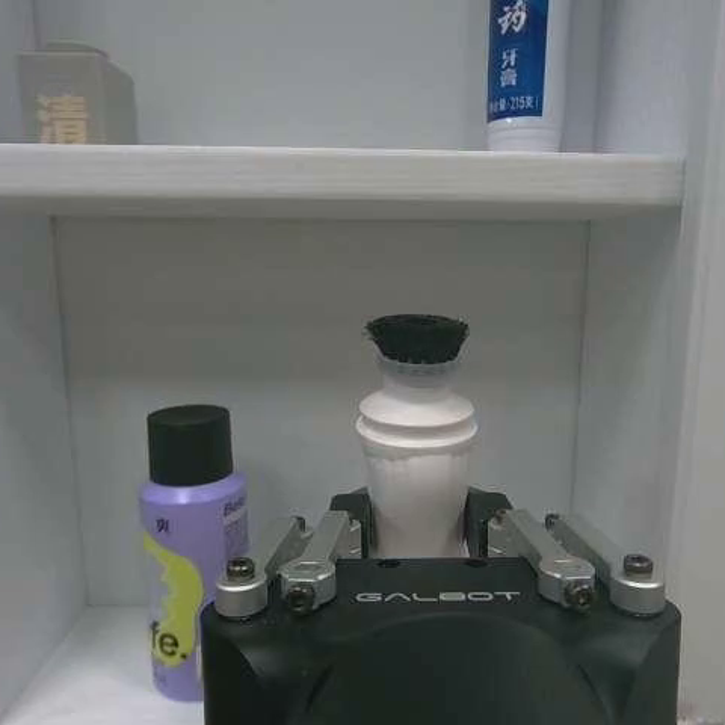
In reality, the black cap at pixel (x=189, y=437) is 3.2 cm wide.
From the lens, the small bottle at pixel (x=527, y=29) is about 25.1 cm away.
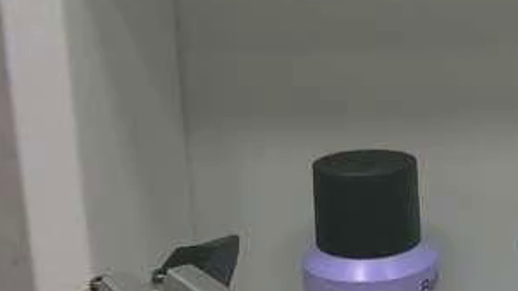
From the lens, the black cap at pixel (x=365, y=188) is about 20.8 cm away.
